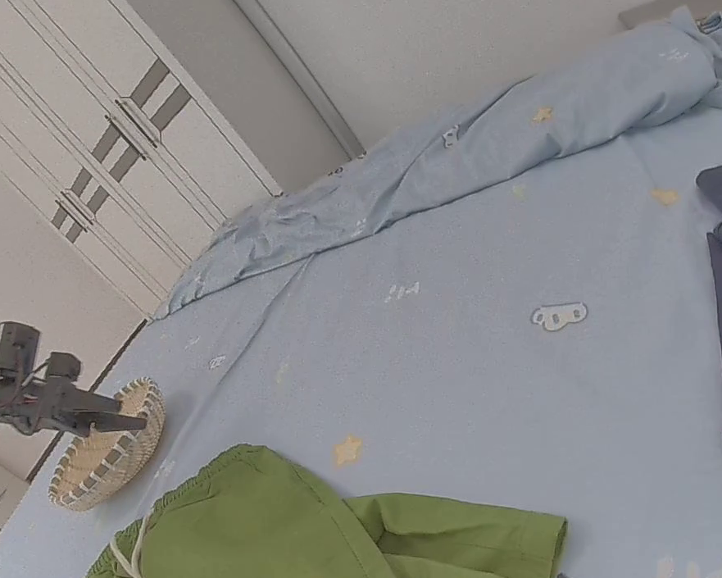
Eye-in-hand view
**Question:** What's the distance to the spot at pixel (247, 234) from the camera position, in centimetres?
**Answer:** 113 cm

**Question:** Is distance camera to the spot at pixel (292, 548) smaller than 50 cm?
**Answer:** yes

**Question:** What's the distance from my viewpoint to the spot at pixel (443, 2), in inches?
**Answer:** 55 in

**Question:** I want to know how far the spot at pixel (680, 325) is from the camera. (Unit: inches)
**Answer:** 11 in

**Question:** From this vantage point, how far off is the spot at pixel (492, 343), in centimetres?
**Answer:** 39 cm

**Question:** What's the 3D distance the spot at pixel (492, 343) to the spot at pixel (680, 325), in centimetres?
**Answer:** 17 cm

